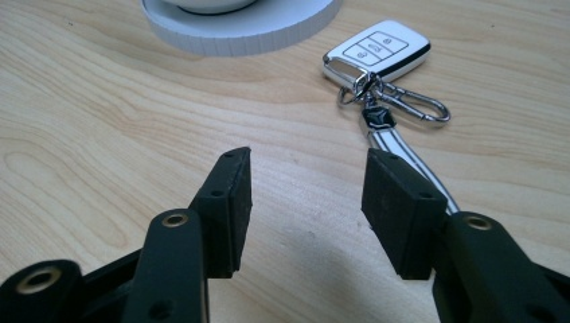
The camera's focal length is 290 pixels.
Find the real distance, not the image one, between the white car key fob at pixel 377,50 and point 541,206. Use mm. 118 millimeters
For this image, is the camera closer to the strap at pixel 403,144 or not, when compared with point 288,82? Yep
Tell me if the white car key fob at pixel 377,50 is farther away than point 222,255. Yep
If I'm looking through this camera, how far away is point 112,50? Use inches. 8.7 inches
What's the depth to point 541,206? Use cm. 13.7 centimeters
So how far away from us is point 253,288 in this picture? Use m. 0.124 meters
